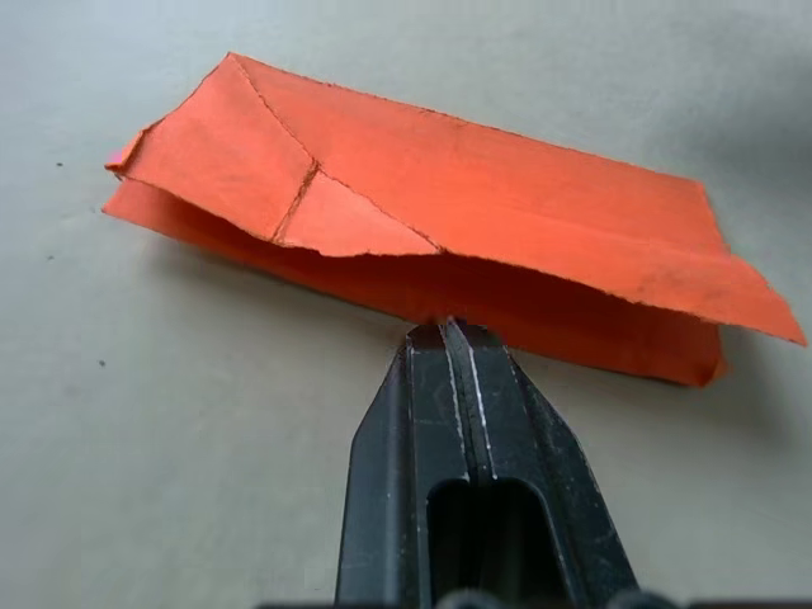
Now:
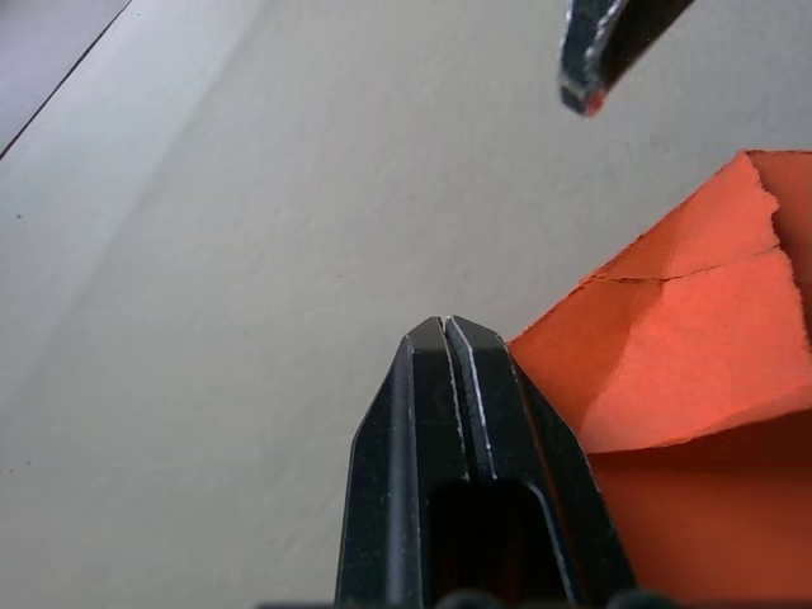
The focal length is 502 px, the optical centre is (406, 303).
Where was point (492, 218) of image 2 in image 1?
[401, 47]
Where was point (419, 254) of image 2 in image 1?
[347, 49]
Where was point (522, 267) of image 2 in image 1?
[408, 72]
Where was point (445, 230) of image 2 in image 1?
[369, 44]
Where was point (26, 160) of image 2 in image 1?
out of view
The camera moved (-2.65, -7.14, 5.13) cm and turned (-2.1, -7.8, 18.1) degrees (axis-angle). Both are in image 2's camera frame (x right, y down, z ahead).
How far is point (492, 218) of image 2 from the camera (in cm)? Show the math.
In image 1: (401, 47)
Lens distortion: small
With the camera's turn undone = (401, 47) rotated by (2.1, 7.8, -18.1) degrees = (385, 28)
Shift in y = 28 − 218 = -190 px
Pixels from centre = 28 − 303 = -275 px
Depth = (focal length × move down − pixels from centre × move ahead) ÷ shift = (502 × (-7.14) − (-275) × 5.13) ÷ (-190) = (-3584.28 − (-1410.75)) ÷ (-190) = -2173.53 ÷ (-190) = 11.4 cm
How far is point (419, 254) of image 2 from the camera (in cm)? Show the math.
In image 1: (347, 49)
Lens distortion: small
With the camera's turn undone = (347, 49) rotated by (2.1, 7.8, -18.1) degrees = (335, 51)
Shift in y = 51 − 254 = -203 px
Pixels from centre = 51 − 303 = -252 px
Depth = (focal length × move down − pixels from centre × move ahead) ÷ shift = (502 × (-7.14) − (-252) × 5.13) ÷ (-203) = (-3584.28 − (-1292.76)) ÷ (-203) = -2291.52 ÷ (-203) = 11.3 cm
